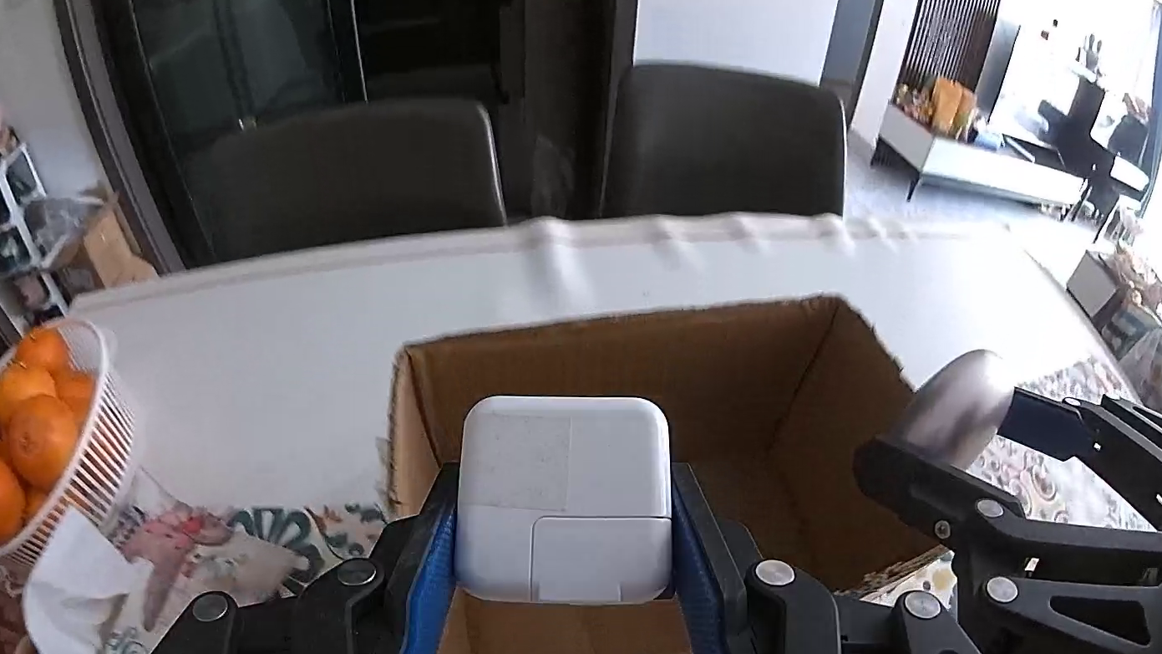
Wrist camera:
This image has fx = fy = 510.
Question: From the camera's view, compared with the white power adapter at 562,482, is the cardboard box at 771,395 right or left?
Answer: Right.

Question: depth check: moving the cardboard box at 771,395 to the white power adapter at 562,482, does it go closer to the camera or farther from it?
Answer: Closer.

Question: Is the white power adapter at 562,482 less than 3.4 inches wide from edge to edge? Yes or no?
Answer: Yes.

